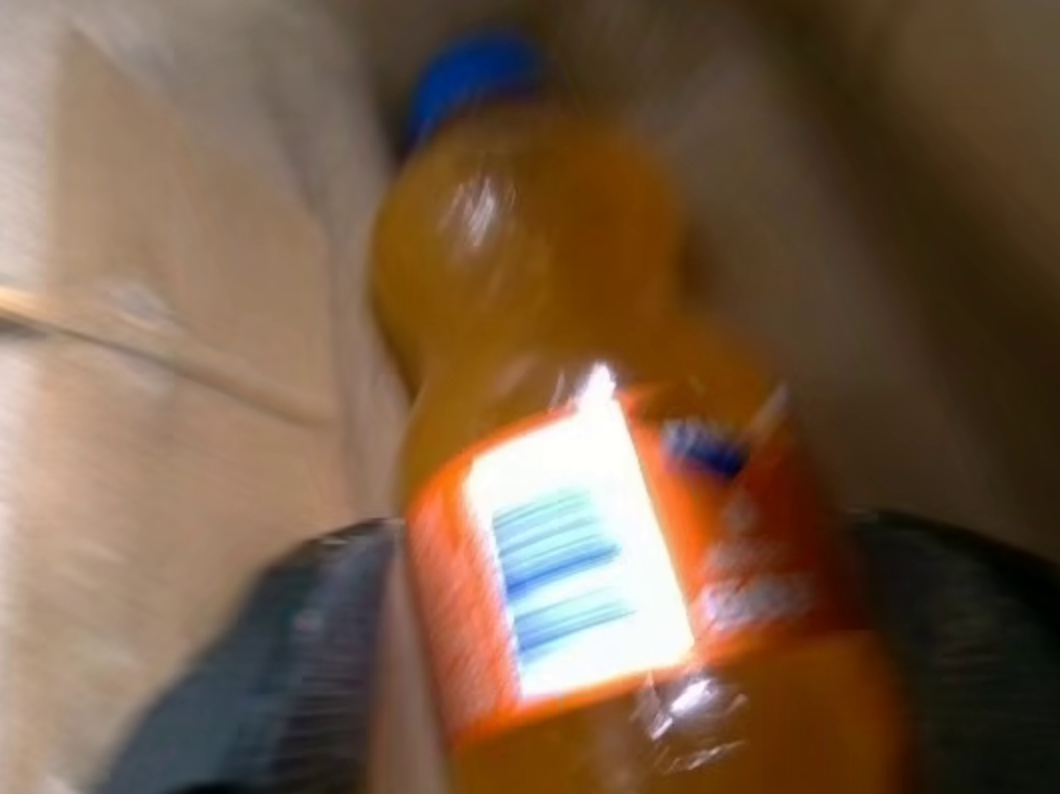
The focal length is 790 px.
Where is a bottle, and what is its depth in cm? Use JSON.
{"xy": [667, 689], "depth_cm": 8.0}
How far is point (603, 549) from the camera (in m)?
0.09
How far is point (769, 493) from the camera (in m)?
0.09
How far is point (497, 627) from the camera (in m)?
0.09
